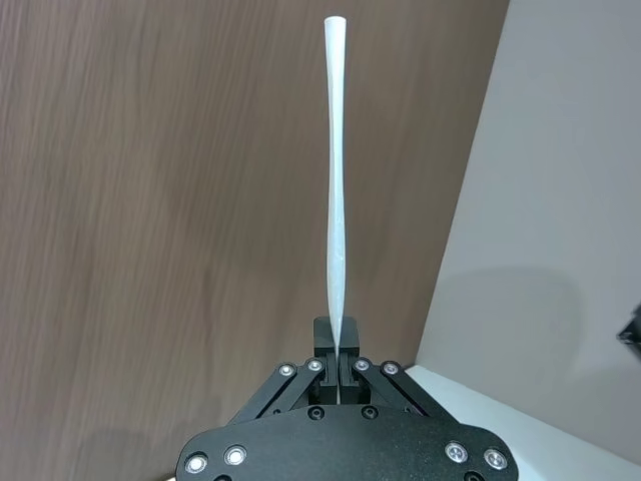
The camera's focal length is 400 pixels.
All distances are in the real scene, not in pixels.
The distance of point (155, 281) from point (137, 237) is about 0.039 m.
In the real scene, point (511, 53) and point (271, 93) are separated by 0.504 m, point to point.
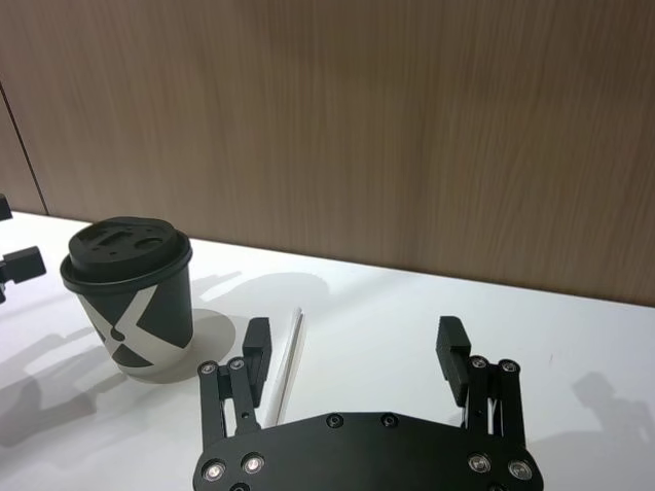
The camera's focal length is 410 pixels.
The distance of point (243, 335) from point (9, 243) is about 0.387 m.
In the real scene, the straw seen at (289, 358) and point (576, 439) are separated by 0.211 m, point to point.
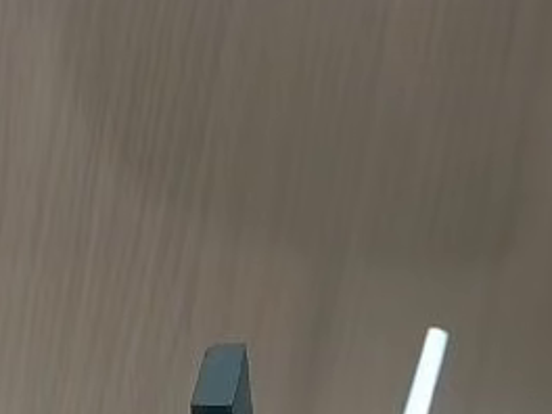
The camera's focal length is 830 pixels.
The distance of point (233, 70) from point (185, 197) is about 0.066 m.
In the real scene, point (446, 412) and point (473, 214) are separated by 0.153 m, point to point.
